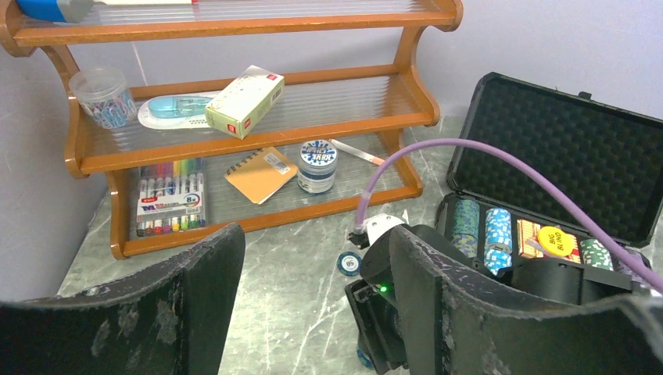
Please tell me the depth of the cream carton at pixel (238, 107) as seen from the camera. Maybe 42.9 centimetres.
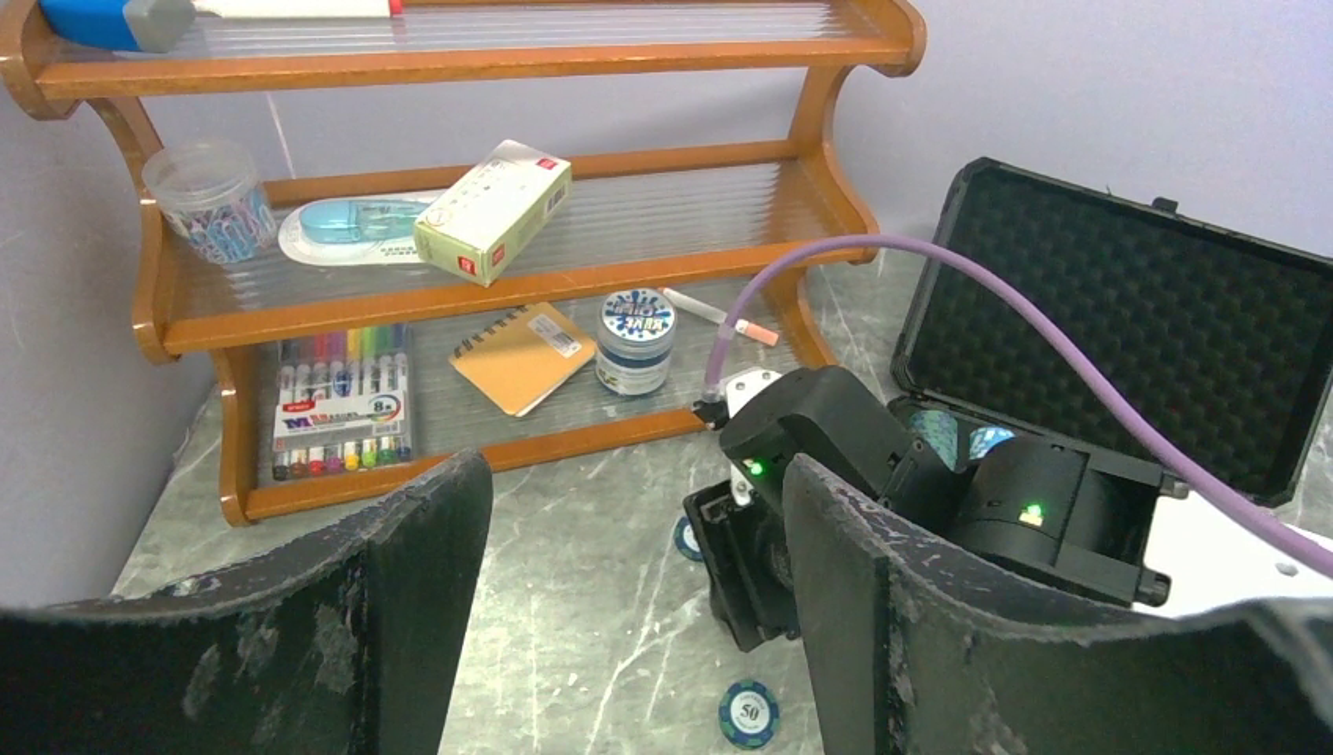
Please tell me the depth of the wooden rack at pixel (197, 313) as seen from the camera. Maybe 40.6 centimetres.
